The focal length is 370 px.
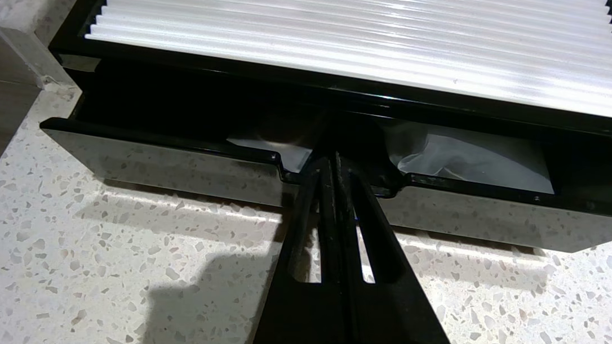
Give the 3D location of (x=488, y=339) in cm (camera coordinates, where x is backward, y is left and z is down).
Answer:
(-15.5, -7.9, 7.2)

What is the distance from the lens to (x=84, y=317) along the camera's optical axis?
149 mm

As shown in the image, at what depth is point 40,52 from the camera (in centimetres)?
18.1

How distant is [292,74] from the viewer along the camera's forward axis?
4.86 inches

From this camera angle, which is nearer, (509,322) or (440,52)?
(440,52)

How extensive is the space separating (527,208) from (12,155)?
0.765 feet

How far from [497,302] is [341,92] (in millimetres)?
120

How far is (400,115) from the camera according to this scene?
125mm

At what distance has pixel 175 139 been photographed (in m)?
0.131

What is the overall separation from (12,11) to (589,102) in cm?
24.2

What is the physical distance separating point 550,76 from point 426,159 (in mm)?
52

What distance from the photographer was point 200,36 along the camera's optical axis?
132mm

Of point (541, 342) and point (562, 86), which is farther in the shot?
point (541, 342)

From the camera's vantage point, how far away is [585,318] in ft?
0.529

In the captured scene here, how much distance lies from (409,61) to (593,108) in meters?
0.064

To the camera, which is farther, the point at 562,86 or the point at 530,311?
the point at 530,311

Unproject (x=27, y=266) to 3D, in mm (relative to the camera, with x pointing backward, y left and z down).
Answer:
(-157, 122, 41)

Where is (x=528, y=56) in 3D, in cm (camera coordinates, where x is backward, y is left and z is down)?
(-13.7, -8.2, -4.3)

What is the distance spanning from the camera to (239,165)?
134 millimetres

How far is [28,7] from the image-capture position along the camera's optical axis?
0.172m

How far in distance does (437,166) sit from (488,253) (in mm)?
63
